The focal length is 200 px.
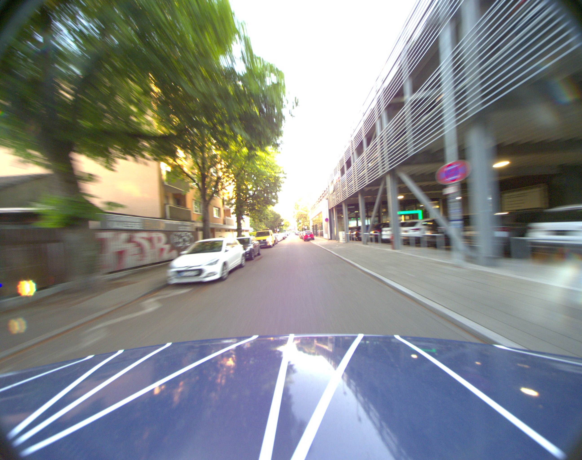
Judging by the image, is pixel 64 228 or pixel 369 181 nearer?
pixel 64 228

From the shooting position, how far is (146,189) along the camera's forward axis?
593 inches

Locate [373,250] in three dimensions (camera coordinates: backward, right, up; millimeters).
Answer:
(-12643, 5037, -1106)

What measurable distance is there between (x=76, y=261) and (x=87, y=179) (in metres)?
2.62

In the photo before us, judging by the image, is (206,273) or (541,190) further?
(541,190)

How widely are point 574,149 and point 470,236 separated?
1005 cm

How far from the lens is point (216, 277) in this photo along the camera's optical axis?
21.4 feet

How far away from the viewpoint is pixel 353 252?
42.1ft

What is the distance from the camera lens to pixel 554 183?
53.9 ft

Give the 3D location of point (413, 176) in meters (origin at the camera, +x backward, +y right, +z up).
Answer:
(-16.19, 9.63, 4.40)

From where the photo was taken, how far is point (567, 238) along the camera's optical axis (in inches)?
193

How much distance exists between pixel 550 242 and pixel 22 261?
13526 millimetres

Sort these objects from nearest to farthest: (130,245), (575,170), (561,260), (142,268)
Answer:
1. (561,260)
2. (130,245)
3. (142,268)
4. (575,170)

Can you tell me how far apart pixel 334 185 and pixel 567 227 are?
65.7 feet

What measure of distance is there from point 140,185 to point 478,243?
63.2ft

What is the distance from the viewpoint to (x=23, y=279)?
5.23 meters

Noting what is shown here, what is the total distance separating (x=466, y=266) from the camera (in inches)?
264

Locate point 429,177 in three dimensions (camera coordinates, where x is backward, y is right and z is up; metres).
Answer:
(-16.10, 10.84, 4.32)

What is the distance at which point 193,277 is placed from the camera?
6.14 meters

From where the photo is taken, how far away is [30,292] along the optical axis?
5.36 meters

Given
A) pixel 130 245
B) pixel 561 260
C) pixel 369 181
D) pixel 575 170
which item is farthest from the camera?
pixel 575 170

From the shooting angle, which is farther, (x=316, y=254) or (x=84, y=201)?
(x=316, y=254)

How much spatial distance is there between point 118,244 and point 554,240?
13.8 meters
